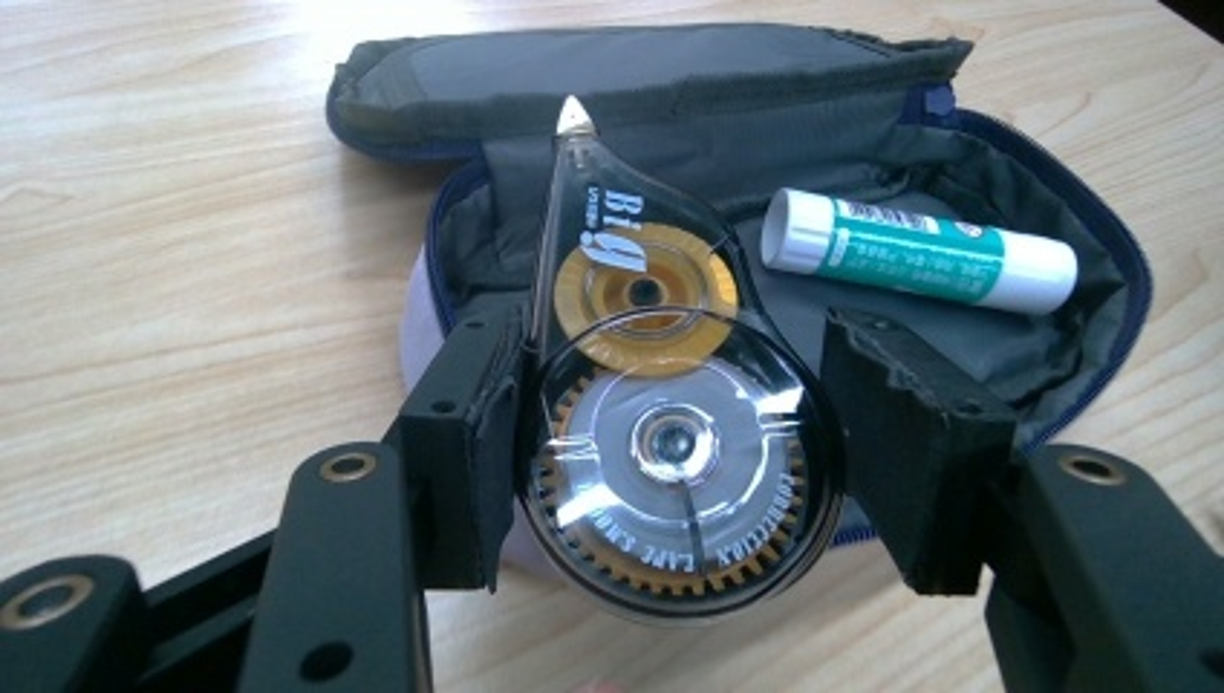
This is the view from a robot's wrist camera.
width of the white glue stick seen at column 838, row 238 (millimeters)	23
